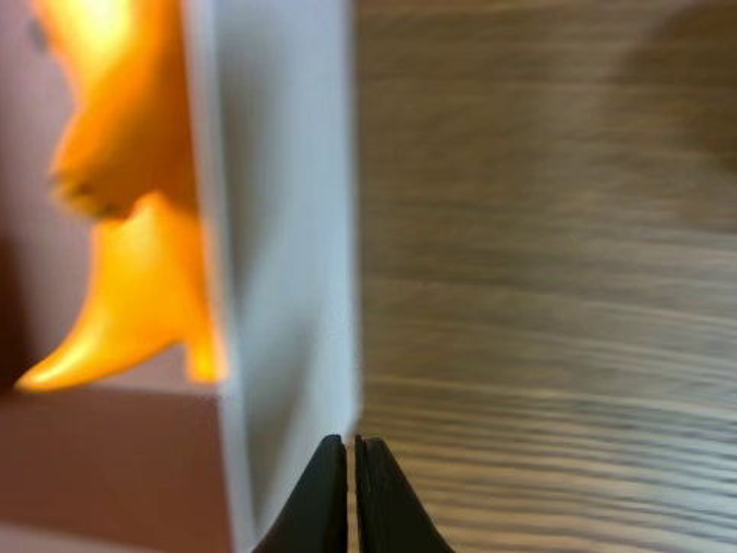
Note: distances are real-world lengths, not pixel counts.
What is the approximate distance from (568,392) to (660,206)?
66 millimetres

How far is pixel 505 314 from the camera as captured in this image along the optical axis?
0.166 metres

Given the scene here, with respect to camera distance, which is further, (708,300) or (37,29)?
(37,29)

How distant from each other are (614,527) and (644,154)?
0.126 metres

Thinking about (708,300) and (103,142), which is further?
(708,300)

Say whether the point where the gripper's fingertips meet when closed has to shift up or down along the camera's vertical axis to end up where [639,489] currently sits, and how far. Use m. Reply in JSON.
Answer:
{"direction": "down", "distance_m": 0.037}

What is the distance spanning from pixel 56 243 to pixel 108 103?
4.71 inches

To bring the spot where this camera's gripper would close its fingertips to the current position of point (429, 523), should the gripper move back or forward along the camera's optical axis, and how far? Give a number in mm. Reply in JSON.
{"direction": "back", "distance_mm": 33}

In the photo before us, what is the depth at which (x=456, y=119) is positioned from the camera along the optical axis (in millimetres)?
157

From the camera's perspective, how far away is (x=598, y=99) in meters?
0.147

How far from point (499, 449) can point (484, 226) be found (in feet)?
0.259

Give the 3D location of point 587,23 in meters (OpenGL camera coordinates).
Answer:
(0.063, 0.073, -0.144)

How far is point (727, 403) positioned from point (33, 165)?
10.26 inches

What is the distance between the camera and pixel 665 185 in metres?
0.148

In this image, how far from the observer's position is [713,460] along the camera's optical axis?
0.161 meters

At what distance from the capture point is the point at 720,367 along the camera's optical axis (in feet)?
0.508

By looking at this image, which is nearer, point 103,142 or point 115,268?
point 103,142

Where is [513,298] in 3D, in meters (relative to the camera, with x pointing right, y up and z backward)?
(0.048, -0.007, -0.164)

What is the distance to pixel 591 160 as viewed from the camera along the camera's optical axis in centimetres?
15.1

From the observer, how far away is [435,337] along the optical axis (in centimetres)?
17.3

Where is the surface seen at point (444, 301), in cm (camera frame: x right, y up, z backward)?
(2.6, -0.9, -17.0)

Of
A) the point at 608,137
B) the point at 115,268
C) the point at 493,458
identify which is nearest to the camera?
the point at 115,268

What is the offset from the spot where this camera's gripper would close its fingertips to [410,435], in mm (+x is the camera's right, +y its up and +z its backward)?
(17, -24, -87)

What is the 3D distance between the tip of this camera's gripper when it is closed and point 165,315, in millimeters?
67

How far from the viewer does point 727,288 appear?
0.492 ft

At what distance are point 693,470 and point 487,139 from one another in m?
0.127

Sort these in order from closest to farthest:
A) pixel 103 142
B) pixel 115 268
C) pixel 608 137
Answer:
pixel 103 142
pixel 115 268
pixel 608 137
